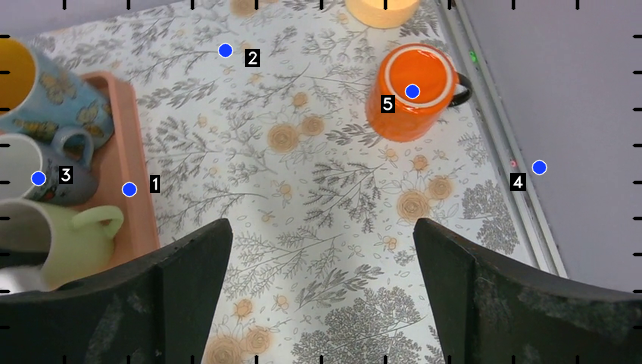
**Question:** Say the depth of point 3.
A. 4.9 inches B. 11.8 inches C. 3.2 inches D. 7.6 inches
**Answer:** B.

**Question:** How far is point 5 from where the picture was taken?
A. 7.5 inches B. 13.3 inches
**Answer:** B.

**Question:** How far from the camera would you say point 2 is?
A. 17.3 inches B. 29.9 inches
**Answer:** A.

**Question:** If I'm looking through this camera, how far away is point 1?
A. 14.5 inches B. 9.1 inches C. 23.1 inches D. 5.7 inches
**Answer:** A.

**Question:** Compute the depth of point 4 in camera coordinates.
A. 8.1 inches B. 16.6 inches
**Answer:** B.

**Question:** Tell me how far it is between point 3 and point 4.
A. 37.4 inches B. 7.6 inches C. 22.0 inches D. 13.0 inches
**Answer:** C.

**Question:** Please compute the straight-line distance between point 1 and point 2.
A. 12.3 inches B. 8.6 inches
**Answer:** B.

